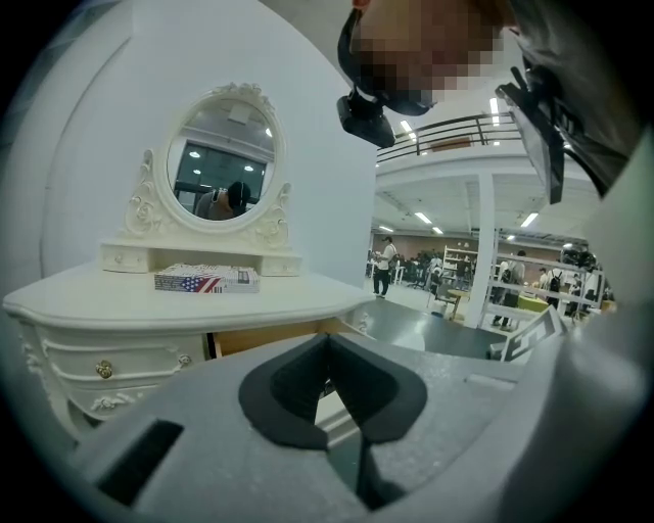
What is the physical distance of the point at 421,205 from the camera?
3.975 meters

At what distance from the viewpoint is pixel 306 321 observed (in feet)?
1.032

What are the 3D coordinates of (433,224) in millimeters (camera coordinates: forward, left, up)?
(4545, -3580, 1137)

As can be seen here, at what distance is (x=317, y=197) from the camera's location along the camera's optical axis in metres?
0.809

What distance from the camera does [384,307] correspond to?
2.571m

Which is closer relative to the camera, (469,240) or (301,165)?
(301,165)

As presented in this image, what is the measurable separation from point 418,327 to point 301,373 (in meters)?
2.351

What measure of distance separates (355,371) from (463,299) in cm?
356.6

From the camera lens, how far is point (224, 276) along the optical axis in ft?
1.103

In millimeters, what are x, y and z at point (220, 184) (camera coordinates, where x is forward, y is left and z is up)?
(527, 443, 305)

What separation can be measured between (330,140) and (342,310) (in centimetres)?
96.3

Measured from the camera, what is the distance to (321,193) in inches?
32.50

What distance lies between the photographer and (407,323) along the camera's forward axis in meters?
1.960

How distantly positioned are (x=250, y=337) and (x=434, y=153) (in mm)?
3531

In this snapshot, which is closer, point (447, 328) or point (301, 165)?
point (301, 165)

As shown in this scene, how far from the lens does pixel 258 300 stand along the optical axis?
0.318m

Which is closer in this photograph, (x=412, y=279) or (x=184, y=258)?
(x=184, y=258)
